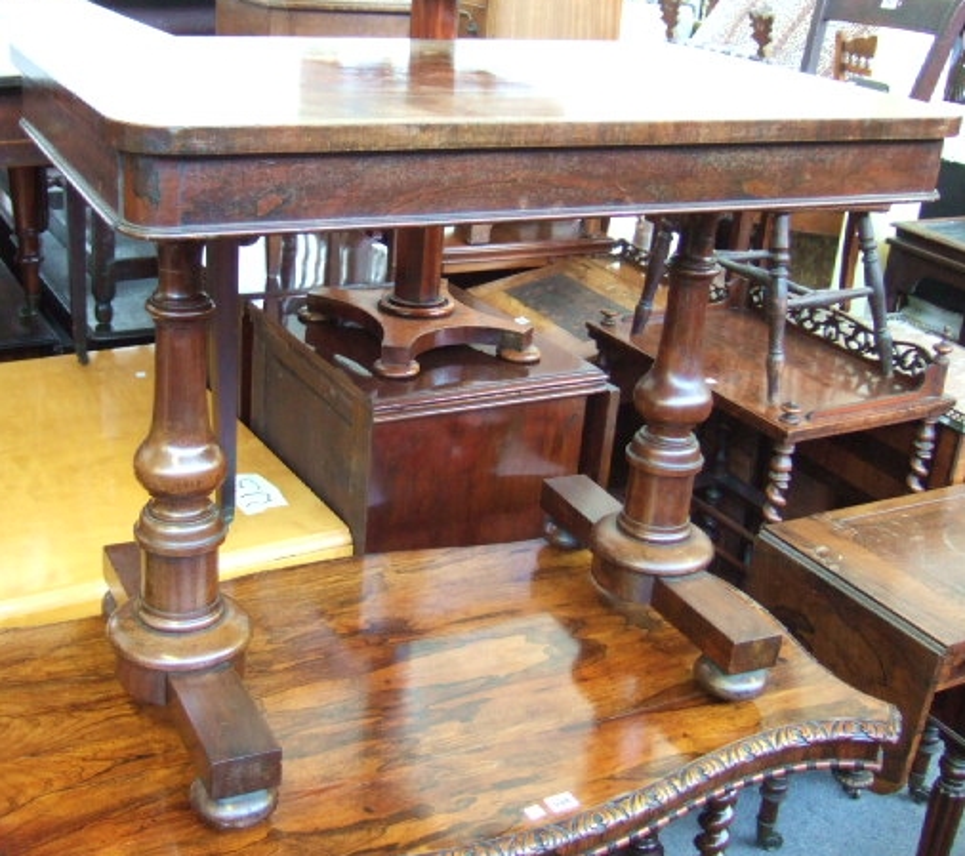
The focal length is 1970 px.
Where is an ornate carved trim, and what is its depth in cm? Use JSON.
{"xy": [851, 336], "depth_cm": 372.1}
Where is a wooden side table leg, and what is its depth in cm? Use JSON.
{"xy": [182, 569], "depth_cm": 231.0}
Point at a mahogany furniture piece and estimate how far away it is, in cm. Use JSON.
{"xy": [422, 431], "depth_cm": 294.8}
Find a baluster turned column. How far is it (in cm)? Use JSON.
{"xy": [664, 443], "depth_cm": 262.2}
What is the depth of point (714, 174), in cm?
230.5
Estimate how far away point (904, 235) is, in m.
4.730
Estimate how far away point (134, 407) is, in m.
3.314
